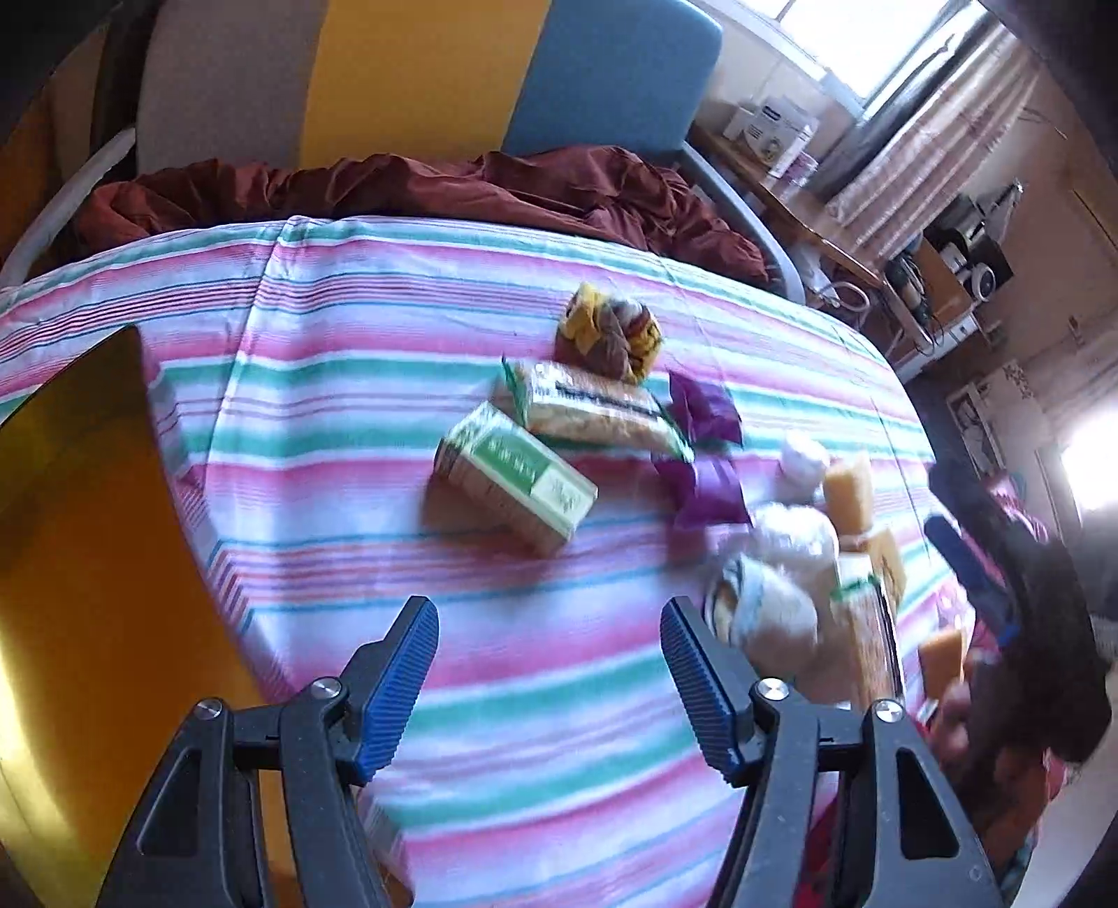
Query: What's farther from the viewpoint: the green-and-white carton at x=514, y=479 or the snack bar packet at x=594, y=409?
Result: The snack bar packet is the farther one.
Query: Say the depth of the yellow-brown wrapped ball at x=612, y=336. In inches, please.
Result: That's 9.4 inches.
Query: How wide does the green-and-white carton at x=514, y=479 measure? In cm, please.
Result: Around 4.1 centimeters, I'd say.
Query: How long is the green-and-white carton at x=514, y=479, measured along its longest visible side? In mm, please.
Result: Roughly 72 millimeters at its longest.
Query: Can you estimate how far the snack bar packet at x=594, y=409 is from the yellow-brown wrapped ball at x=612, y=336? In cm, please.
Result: ~4.9 centimeters
